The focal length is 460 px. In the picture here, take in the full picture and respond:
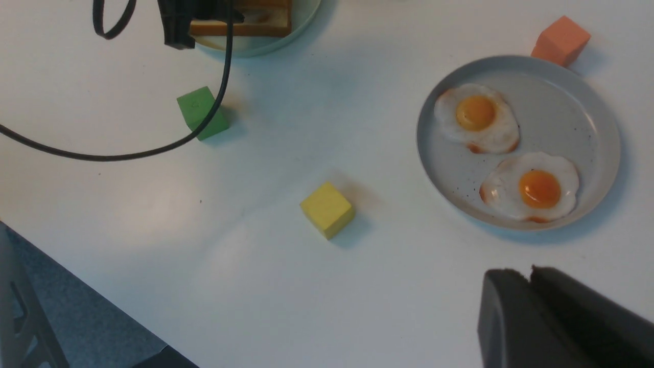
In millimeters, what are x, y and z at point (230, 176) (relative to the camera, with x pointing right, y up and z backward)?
(-109, 16, -473)

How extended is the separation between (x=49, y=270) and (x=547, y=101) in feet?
4.105

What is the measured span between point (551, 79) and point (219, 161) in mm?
349

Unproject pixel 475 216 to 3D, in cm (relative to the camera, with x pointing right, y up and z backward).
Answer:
(12.6, -2.2, -42.3)

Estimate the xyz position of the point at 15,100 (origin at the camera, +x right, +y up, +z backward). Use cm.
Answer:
(-36.5, 10.4, -52.7)

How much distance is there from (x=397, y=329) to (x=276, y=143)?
21.9cm

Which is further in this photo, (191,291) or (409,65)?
(409,65)

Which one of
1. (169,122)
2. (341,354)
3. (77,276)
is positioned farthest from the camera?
(169,122)

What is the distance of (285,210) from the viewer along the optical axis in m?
0.455

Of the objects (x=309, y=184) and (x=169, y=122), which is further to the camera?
(x=169, y=122)

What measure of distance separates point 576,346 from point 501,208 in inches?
14.38

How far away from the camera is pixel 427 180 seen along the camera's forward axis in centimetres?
45.4

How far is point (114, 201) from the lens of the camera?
473mm

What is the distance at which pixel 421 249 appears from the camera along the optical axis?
431 millimetres

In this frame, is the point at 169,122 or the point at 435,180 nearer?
the point at 435,180

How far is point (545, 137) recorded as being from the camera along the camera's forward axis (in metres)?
0.456

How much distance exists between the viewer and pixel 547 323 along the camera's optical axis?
90 millimetres

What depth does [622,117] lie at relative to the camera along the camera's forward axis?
463mm

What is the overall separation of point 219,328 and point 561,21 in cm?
44.4

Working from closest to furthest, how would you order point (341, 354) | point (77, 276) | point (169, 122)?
1. point (341, 354)
2. point (77, 276)
3. point (169, 122)

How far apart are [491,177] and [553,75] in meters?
0.128

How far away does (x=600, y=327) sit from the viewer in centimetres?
8.4

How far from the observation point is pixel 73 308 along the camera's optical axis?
3.858 ft
